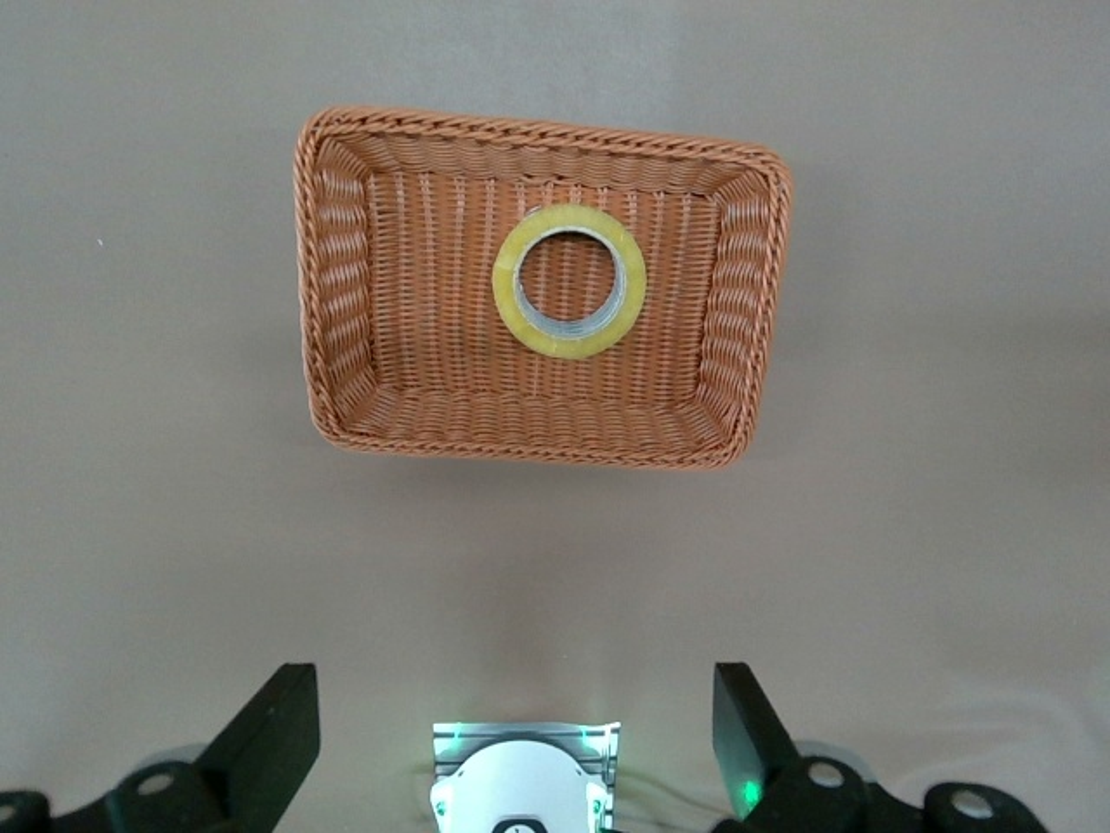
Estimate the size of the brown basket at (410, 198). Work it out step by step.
Actual size ≈ 34.0 cm
Edges: (300, 273), (772, 311)
Apparent size = sqrt((772 - 300)^2 + (311 - 273)^2) = 474 px
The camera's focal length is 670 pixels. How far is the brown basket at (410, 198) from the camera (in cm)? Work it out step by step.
Depth = focal length * actual size / apparent size = 670 * 34.0 / 474 = 48.1 cm
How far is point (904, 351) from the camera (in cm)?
57.8
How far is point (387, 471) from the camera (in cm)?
58.9
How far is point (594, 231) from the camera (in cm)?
48.5
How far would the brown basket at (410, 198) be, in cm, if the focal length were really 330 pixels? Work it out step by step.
Depth = focal length * actual size / apparent size = 330 * 34.0 / 474 = 23.7 cm
